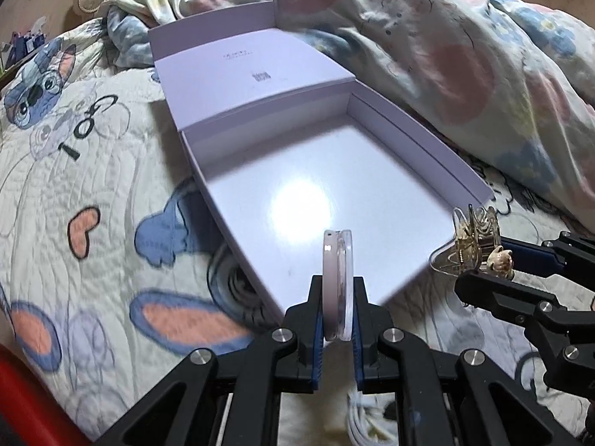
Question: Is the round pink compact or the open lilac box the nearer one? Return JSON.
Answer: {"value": "round pink compact"}

